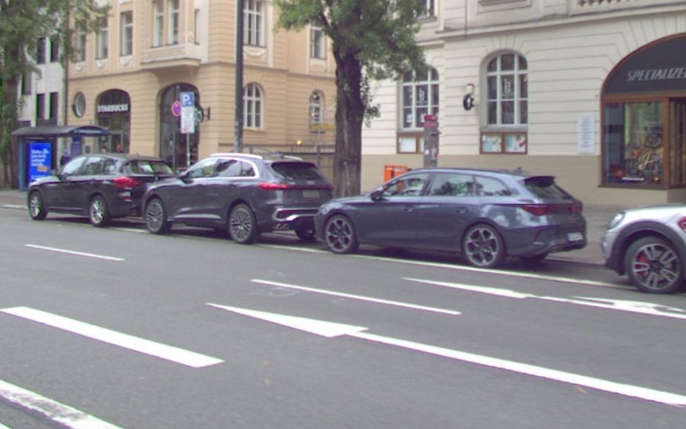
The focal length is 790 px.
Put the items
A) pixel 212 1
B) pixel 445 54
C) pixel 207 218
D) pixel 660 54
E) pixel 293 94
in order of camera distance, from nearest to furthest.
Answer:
pixel 207 218, pixel 660 54, pixel 445 54, pixel 212 1, pixel 293 94

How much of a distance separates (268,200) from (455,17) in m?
13.5

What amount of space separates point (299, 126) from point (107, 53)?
14.0 meters

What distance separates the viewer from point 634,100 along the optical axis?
21644 mm

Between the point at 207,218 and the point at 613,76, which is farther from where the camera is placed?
the point at 613,76

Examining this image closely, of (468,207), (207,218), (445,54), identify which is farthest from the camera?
(445,54)

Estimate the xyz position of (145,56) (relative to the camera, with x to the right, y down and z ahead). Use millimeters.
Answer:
(-9696, -7548, 38700)

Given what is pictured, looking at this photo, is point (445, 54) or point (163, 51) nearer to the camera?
point (445, 54)

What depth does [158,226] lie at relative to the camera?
53.9 feet

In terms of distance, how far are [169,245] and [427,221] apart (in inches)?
189

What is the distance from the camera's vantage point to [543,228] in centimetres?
1100

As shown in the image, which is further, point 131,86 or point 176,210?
point 131,86

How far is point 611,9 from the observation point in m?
21.6

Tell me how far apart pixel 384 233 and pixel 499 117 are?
13.5 metres

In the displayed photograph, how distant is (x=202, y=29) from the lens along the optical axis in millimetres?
36686

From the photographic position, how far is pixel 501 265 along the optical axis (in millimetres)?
11443

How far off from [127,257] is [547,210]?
6.33 meters

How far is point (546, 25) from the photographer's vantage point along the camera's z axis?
913 inches

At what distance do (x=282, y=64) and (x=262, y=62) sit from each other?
4.27 feet

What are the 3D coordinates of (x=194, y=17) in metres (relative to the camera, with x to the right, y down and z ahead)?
(-6.98, -8.97, 36.70)

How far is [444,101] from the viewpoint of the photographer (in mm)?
27644

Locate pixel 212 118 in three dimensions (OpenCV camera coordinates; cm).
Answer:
(-598, -430, 3642)

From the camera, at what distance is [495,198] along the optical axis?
1136 cm
